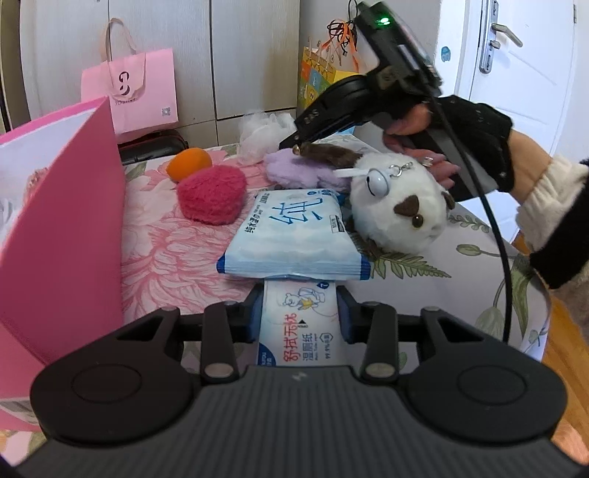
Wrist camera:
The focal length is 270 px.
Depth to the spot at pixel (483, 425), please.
Depth: 3.5 cm.
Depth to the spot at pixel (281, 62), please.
Depth: 92.2 cm.
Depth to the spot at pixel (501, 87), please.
Depth: 53.2 cm.
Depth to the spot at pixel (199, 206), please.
Depth: 21.5 cm.
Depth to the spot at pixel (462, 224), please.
Depth: 24.9 cm.
